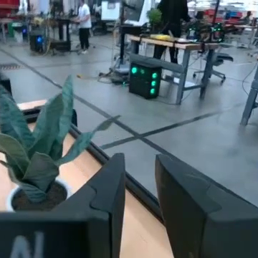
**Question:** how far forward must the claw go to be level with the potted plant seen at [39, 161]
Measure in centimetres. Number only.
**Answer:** 13.4

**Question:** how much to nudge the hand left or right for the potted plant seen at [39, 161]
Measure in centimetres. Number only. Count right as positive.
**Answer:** -9.4

